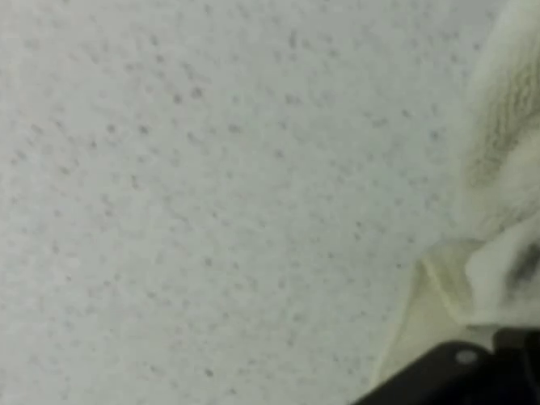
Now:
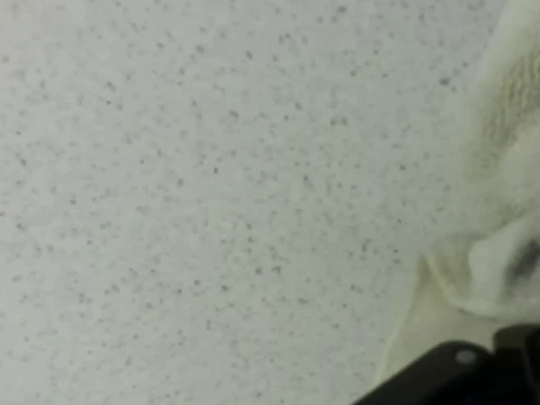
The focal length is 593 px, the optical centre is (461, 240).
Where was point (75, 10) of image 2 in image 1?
out of view
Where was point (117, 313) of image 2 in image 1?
[31, 187]
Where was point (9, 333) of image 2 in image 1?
out of view
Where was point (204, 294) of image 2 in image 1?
[123, 144]
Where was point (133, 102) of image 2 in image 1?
out of view
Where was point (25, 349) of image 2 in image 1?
out of view
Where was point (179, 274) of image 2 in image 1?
[90, 122]
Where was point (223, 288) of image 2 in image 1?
[143, 132]
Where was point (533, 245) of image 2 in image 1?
moved
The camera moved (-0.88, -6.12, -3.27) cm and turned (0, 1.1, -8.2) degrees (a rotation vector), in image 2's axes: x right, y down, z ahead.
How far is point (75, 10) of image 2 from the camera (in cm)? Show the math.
Same point in image 1: out of view, so can't triangulate
Estimated depth ~ 17.7 cm
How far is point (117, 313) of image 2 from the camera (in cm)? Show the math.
Same point in image 1: (31, 187)
Lens distortion: small
Corrected for the turn = (31, 187) rotated by (0, -1.1, 8.2) degrees = (26, 124)
Parallax in y = 124 - 313 = -189 px
Pixels from centre = 124 - 240 = -116 px
Depth = (focal length * move down - pixels from centre * move ahead) / parallax = (593 * (-6.12) - (-116) * (-3.27)) / (-189) = (-3629.16 - 379.32) / (-189) = -4008.48 / (-189) = 21.2 cm
